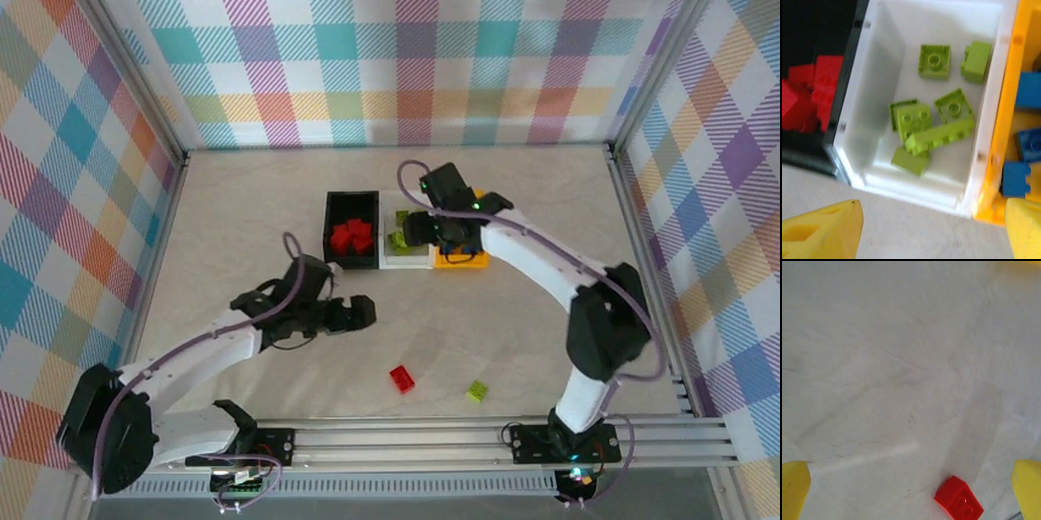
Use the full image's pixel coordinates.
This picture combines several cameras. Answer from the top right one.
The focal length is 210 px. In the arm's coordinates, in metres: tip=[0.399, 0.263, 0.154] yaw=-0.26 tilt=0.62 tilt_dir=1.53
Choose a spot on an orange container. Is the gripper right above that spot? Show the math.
Orange container: pixel (1007, 108)
Spot straight below the gripper: (949, 184)
Gap right in the picture ≈ 0.046 m
Gap up in the picture ≈ 0.058 m
Picture right, in the arm's axes = (cos(yaw), sin(yaw)) = (cos(-0.26), sin(-0.26)) = (0.966, -0.257)
Picture up, in the arm's axes = (-sin(yaw), cos(yaw)) = (0.257, 0.966)
Move = gap right * picture right + gap up * picture up = 0.046 * (0.966, -0.257) + 0.058 * (0.257, 0.966) = (0.059, 0.044) m
Goal = tip + move = (0.399, 0.263) + (0.059, 0.044) = (0.458, 0.307) m
Length of the move = sqrt(0.059^2 + 0.044^2) = 0.074 m
Lined up (within 0.02 m)? 0.074 >= 0.02, so no
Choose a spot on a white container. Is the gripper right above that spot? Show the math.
White container: pixel (883, 70)
Spot straight below the gripper: (949, 184)
Gap right in the picture ≈ -0.063 m
Gap up in the picture ≈ 0.111 m
Picture right, in the arm's axes = (cos(yaw), sin(yaw)) = (cos(-0.26), sin(-0.26)) = (0.966, -0.257)
Picture up, in the arm's axes = (-sin(yaw), cos(yaw)) = (0.257, 0.966)
Move = gap right * picture right + gap up * picture up = -0.063 * (0.966, -0.257) + 0.111 * (0.257, 0.966) = (-0.032, 0.123) m
Goal = tip + move = (0.399, 0.263) + (-0.032, 0.123) = (0.367, 0.386) m
Length of the move = sqrt((-0.032)^2 + 0.123^2) = 0.127 m
Lined up (within 0.02 m)? 0.127 >= 0.02, so no
